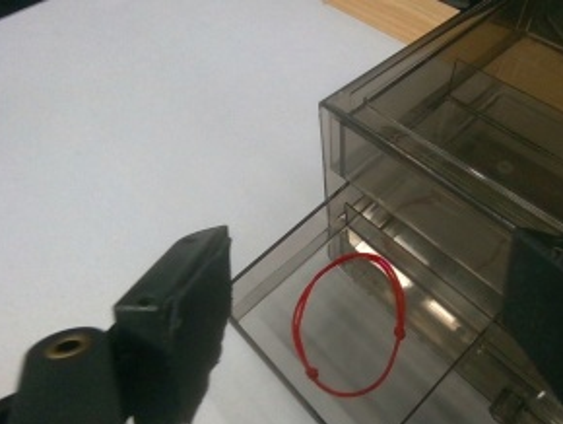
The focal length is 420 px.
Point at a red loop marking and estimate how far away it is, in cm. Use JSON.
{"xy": [373, 257], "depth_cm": 18.3}
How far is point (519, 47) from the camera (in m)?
0.20
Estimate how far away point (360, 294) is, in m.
0.21
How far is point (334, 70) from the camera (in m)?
0.31
